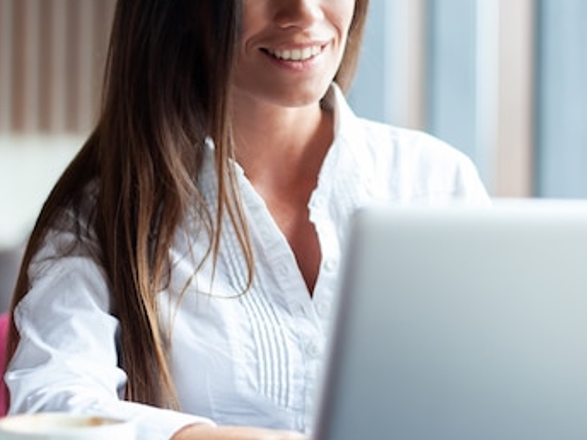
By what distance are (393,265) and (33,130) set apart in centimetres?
737

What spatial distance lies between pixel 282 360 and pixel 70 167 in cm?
31

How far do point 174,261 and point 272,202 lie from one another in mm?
182

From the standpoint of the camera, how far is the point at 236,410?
4.52 ft

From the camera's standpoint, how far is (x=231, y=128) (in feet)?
4.81

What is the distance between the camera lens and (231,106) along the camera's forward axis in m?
1.46

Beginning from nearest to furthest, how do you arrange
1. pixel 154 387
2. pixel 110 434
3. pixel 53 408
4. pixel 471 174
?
pixel 110 434, pixel 53 408, pixel 154 387, pixel 471 174

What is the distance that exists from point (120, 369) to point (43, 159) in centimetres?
682

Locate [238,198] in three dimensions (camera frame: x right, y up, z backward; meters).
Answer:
(-0.06, 0.02, -1.45)

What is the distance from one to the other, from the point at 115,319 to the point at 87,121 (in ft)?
22.4

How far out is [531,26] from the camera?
549 cm

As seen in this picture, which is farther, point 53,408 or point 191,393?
point 191,393

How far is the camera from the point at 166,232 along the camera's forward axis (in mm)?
1379

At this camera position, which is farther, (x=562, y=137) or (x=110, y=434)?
(x=562, y=137)

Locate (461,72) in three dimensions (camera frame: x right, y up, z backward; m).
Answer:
(0.76, 0.67, -6.12)

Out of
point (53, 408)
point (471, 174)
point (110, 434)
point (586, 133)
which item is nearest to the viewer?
point (110, 434)

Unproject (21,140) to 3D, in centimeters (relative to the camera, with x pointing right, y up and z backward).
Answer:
(-158, 46, -792)

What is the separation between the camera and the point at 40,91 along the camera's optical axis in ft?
25.9

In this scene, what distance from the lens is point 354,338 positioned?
2.24 ft

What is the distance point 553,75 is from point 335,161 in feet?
12.6

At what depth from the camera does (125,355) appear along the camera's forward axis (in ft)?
4.36

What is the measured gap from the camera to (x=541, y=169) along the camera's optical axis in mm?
5292

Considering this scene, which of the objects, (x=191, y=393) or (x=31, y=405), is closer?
(x=31, y=405)
